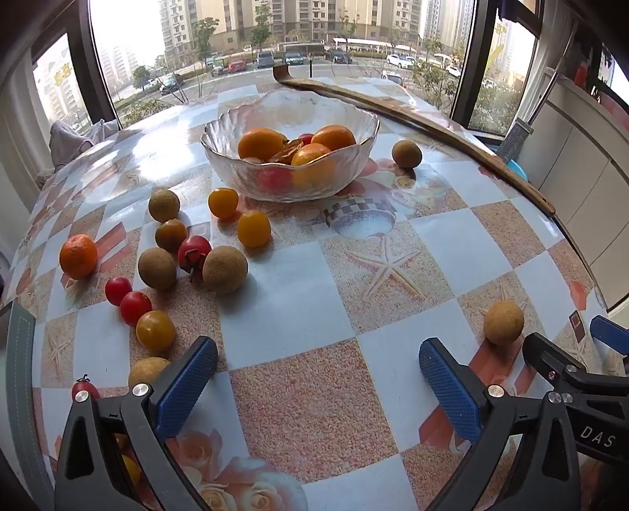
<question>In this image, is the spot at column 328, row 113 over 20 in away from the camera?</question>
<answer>no</answer>
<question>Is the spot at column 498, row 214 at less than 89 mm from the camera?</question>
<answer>no</answer>
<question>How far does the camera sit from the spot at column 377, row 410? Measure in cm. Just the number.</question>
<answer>9.7</answer>
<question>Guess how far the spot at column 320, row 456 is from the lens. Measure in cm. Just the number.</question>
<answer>8.5</answer>
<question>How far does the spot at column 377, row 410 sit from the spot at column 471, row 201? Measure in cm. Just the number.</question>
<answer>18.1</answer>
